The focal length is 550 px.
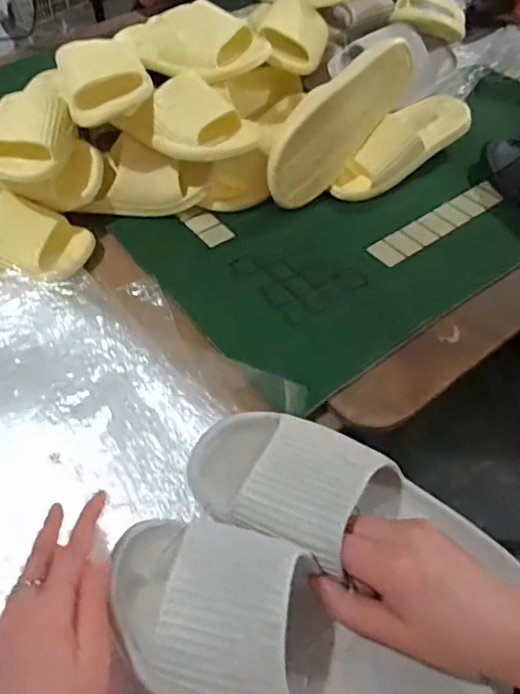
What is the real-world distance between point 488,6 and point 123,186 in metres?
0.967

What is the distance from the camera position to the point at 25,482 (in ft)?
1.606

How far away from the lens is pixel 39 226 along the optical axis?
0.652 meters

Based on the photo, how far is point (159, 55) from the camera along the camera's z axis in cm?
73.8

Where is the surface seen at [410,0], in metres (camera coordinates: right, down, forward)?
(0.249, -0.578, 0.910)

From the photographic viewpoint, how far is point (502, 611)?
378mm

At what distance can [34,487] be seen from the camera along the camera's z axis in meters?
0.487

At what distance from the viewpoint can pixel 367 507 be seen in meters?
0.462

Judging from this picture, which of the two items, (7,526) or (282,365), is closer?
(7,526)

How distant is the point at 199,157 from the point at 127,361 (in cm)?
27.9

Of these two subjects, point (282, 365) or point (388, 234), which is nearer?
point (282, 365)

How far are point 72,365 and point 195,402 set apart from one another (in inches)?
5.22

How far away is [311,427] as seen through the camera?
1.498 feet

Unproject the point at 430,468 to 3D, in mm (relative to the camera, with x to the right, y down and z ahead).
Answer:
(368, 261, 1308)

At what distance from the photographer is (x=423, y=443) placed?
131.5cm

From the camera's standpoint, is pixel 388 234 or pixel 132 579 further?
pixel 388 234

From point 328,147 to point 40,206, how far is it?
1.252 feet

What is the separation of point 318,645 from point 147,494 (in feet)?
0.588

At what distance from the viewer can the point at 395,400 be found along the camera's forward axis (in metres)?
0.576

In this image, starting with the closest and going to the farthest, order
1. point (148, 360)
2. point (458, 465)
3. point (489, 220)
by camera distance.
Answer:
point (148, 360) < point (489, 220) < point (458, 465)

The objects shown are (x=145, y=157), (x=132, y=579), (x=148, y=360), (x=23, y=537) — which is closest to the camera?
(x=132, y=579)

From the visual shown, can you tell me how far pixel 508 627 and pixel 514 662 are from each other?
19mm

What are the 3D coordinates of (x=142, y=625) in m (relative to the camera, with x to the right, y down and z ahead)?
(-0.079, 0.182, 0.376)
